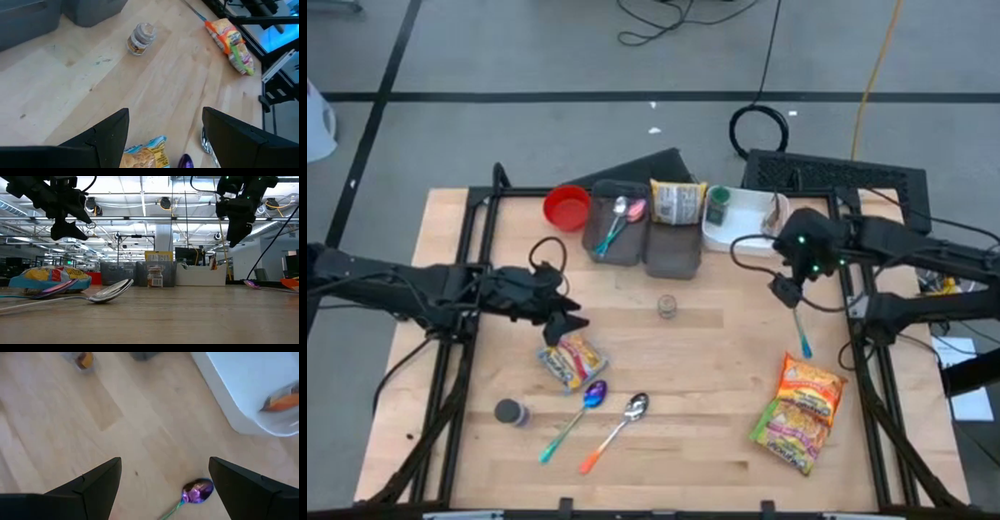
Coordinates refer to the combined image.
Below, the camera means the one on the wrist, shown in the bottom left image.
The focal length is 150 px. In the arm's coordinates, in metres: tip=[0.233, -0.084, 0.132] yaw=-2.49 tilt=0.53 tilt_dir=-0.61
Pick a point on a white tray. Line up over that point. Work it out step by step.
White tray: pixel (247, 389)
Going straight down, the gripper lands at: (171, 460)
Gap right in the image ≈ 0.118 m
Gap up in the image ≈ 0.109 m
Image right, in the arm's axes = (cos(yaw), sin(yaw)) = (cos(-2.49), sin(-2.49)) = (-0.795, -0.606)
Image up, in the arm's axes = (-sin(yaw), cos(yaw)) = (0.606, -0.795)
Move = gap right · image right + gap up · image up = 0.118 · (-0.795, -0.606) + 0.109 · (0.606, -0.795) = (-0.028, -0.158) m
New position = tip + move = (0.233, -0.084) + (-0.028, -0.158) = (0.205, -0.242) m
Distance to move = √((-0.028)² + (-0.158)²) = 0.160 m
Already lined up (within 0.02 m)? 0.160 ≥ 0.02, so no
